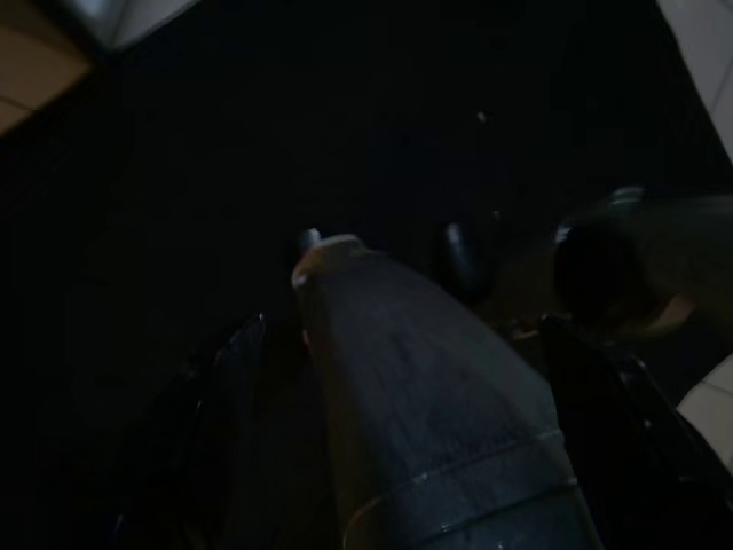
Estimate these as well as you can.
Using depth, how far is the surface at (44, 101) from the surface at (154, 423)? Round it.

60 centimeters.

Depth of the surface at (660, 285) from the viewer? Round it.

26 centimeters.

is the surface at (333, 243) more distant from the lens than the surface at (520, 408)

Yep.

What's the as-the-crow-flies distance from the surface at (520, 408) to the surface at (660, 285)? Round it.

19 centimeters.

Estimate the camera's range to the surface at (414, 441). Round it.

11 centimeters.

